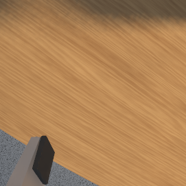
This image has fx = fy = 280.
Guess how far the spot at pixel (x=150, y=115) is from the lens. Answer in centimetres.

25.8 centimetres or so.

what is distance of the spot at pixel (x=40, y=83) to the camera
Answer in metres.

Looks like 0.267 metres.

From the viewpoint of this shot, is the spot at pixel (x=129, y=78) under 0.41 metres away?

yes

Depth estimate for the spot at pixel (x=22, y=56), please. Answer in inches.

The spot at pixel (x=22, y=56) sits about 10.0 inches away.

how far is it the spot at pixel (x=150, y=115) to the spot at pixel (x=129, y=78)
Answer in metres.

About 0.045 metres.

